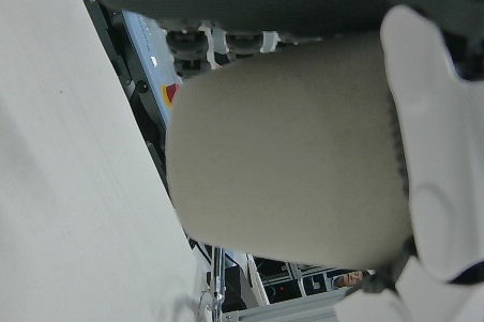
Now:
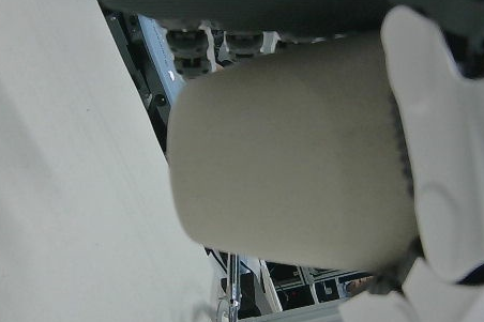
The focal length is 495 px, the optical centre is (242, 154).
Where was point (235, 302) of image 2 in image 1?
[218, 295]
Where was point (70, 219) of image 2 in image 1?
[38, 206]
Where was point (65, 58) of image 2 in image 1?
[37, 36]
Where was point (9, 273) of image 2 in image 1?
out of view
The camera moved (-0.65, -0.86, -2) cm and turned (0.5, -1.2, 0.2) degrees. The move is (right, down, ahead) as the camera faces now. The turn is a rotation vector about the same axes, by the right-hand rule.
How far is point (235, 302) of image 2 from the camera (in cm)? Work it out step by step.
In image 1: (218, 295)
Lens distortion: small
Without the rotation = (218, 295) rotated by (-0.5, 1.2, -0.2) degrees = (229, 300)
Shift in x = 229 - 235 = -6 px, too small to triangulate
Depth by eye ≈ 66.9 cm
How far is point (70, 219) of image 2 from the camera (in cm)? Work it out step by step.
In image 1: (38, 206)
Lens distortion: small
Without the rotation = (38, 206) rotated by (-0.5, 1.2, -0.2) degrees = (50, 211)
Shift in x = 50 - 70 = -20 px
Pixels from centre = 50 - 242 = -192 px
Depth = (focal length * move right - pixels from centre * move ahead) / shift = (495 * (-0.65) - (-192) * (-2)) / (-20) = (-321.75 - 384) / (-20) = -705.75 / (-20) = 35.3 cm
